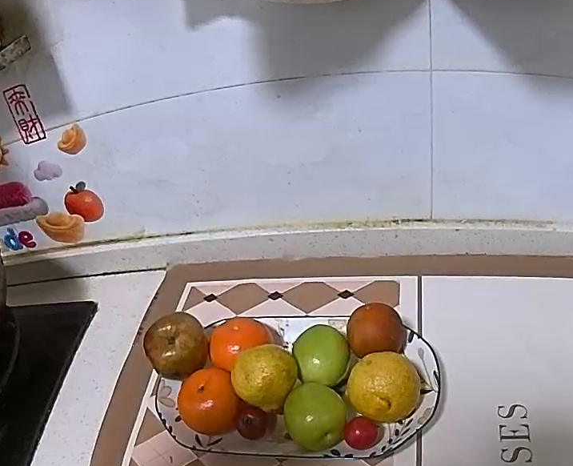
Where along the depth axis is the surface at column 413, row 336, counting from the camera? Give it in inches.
That's 17.9 in.
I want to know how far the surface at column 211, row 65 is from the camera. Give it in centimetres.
48.5 cm.
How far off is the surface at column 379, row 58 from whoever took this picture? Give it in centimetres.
I'd say 45.0 cm.
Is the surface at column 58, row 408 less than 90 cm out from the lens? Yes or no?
yes
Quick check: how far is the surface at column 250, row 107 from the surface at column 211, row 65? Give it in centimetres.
About 6.3 cm apart.
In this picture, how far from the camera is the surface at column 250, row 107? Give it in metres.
Looks like 0.509 m.
